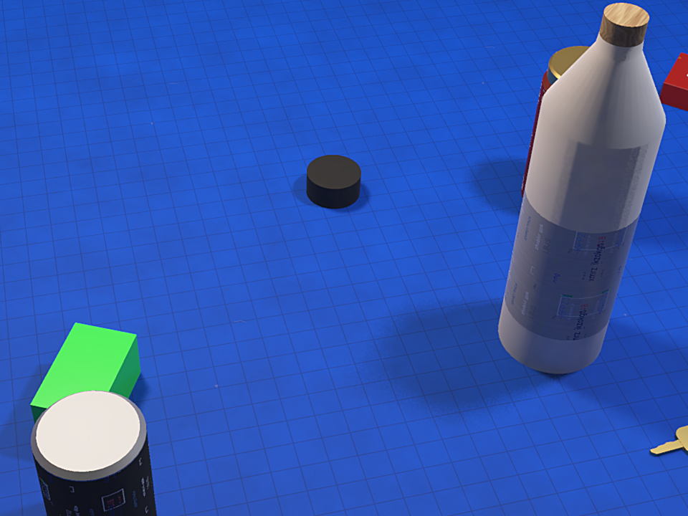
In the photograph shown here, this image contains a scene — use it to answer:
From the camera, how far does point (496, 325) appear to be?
98.6 cm

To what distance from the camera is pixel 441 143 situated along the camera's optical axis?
117.0 cm

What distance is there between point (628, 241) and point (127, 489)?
16.11 inches

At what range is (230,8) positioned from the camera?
52.82 inches

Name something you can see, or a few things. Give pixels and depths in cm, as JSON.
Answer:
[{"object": "can", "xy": [94, 457], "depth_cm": 73.2}]

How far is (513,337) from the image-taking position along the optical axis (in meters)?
0.948

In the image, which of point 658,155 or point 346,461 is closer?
point 346,461

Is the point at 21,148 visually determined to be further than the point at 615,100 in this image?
Yes

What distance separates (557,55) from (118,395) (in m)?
0.499

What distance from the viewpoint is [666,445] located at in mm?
894

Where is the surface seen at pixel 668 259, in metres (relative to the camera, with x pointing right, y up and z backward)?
(0.297, -0.002, -1.056)

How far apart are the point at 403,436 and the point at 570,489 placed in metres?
0.133

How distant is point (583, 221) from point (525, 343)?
14.3 cm

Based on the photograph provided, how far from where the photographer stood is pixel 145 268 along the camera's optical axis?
3.341 feet

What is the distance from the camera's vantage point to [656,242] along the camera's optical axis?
1.073 metres

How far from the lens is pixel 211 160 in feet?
3.721

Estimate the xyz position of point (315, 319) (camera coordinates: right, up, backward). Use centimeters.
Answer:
(-2.4, -5.3, -98.1)
